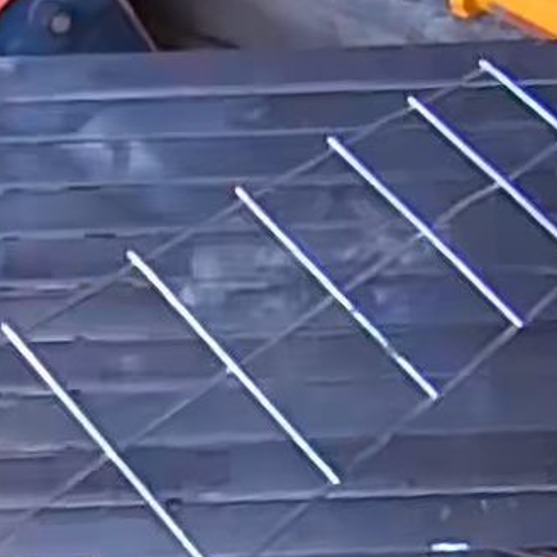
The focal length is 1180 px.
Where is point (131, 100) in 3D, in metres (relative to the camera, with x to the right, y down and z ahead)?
(-0.075, -0.091, 0.603)

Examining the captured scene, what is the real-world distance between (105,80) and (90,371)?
0.15 meters

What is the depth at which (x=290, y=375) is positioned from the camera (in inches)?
21.28

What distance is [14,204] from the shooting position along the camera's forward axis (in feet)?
1.92

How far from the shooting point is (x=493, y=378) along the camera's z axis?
1.742 ft

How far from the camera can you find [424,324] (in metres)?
0.54

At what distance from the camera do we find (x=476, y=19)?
36.73 inches

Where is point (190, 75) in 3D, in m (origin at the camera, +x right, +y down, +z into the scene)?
(-0.045, -0.105, 0.611)

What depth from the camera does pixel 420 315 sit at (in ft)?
1.79

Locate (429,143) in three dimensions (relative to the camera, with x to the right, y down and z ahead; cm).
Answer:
(7.4, -6.7, 57.3)

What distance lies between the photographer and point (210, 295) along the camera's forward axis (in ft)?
1.85

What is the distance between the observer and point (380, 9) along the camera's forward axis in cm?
96.5

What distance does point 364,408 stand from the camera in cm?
53.8
